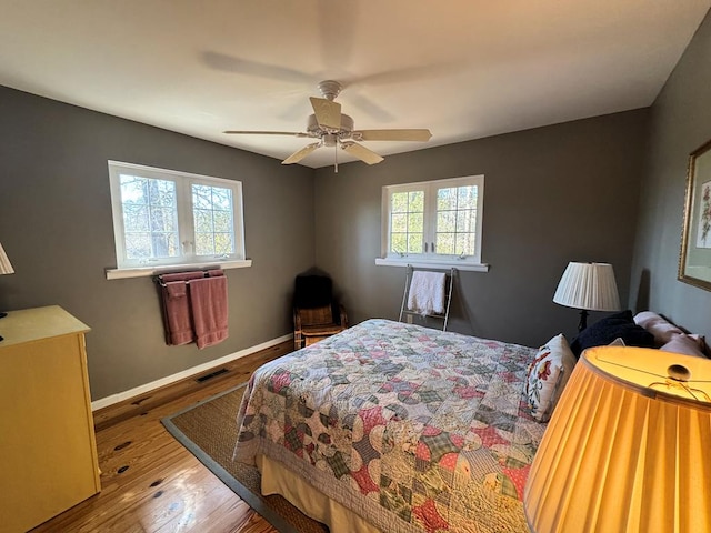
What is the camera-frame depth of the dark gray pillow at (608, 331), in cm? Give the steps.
Opposite edges: (570, 346), (653, 335)
Physical span parallel to the image plane ≈ 39.3 cm
Apparent span = √((653 - 570)² + (346 - 335)²) = 84 px
Focal length ≈ 300 px
Distance from the camera = focal length · physical span / apparent span = 300 · 39.3 / 84 = 140.4 cm
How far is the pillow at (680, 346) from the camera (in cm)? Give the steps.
Opposite edges: (660, 348), (707, 357)
Physical span parallel to the image plane ≈ 17.9 cm
Apparent span = √((707 - 660)² + (357 - 348)²) = 48 px
Distance from the camera = focal length · physical span / apparent span = 300 · 17.9 / 48 = 111.9 cm
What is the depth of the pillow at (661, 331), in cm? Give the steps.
Opposite edges: (640, 312), (669, 341)
Physical span parallel to the image plane ≈ 19.9 cm
Apparent span = √((669 - 640)² + (341 - 312)²) = 41 px
Distance from the camera = focal length · physical span / apparent span = 300 · 19.9 / 41 = 145.6 cm
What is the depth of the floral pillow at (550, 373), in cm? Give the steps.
Opposite edges: (565, 338), (529, 413)
Physical span parallel to the image plane ≈ 35.2 cm
Apparent span = √((565 - 529)² + (413 - 338)²) = 83 px
Distance from the camera = focal length · physical span / apparent span = 300 · 35.2 / 83 = 127.2 cm
